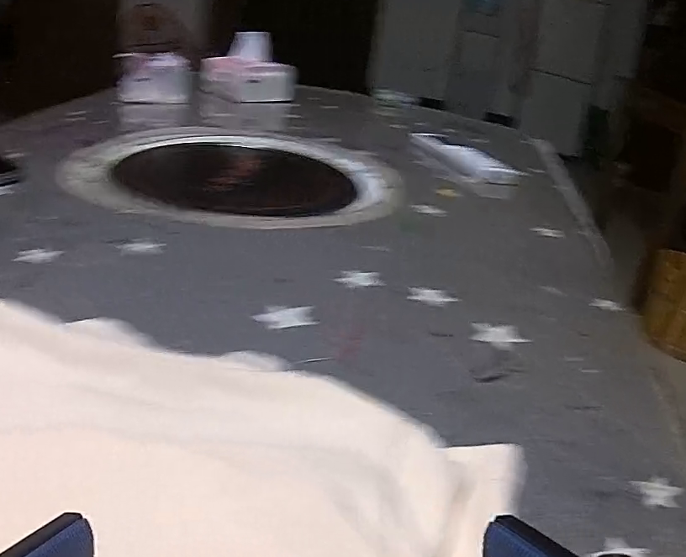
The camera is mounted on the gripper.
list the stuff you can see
cream cloth, star-patterned table, dark round inset, tissue boxes, long white object, gripper tips
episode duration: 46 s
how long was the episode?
46 s
What distance is the surface at (530,69) from the camera at?
428.8 centimetres.
What distance separates the point located at (154,452) from the camera?
20.1 centimetres.
how far is the surface at (202,277) from the point located at (154,452) in real life
17.9 centimetres.
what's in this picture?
A blurry view over a grey table with white star shapes and a dark round inset, with cream fabric in front and tissue boxes toward the back.
